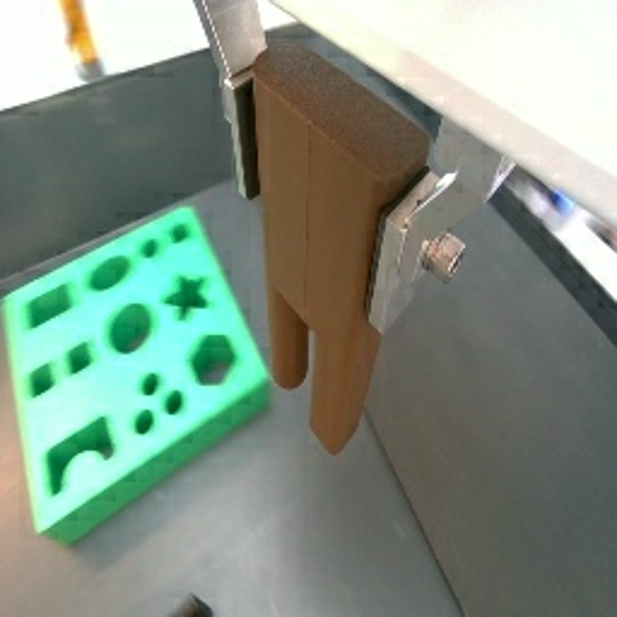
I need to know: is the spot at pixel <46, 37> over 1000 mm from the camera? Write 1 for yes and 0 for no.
0
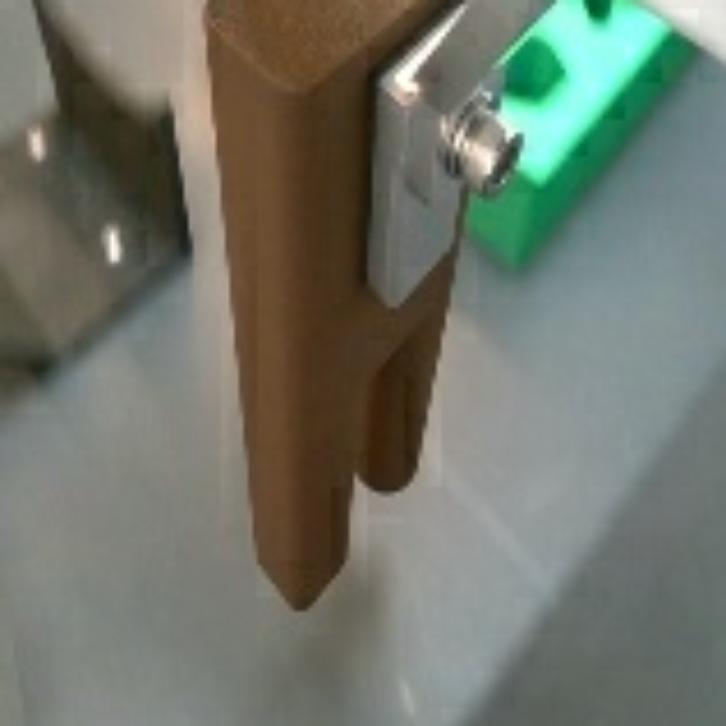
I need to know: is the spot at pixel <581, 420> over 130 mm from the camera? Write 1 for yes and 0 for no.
1
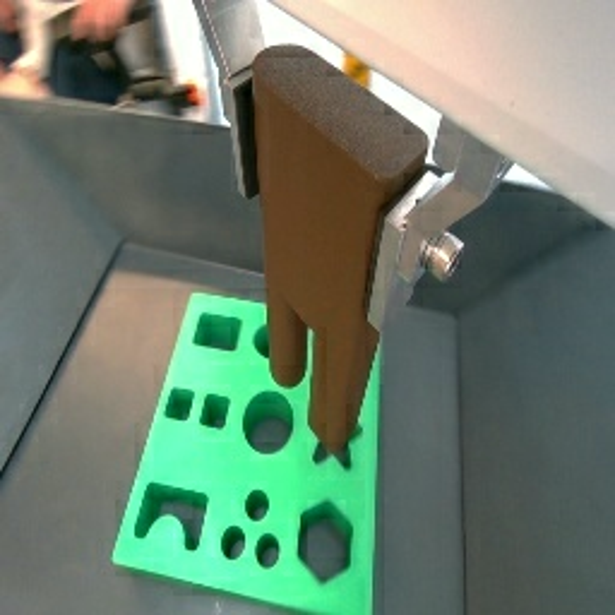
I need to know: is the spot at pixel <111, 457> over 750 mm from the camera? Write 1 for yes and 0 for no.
0
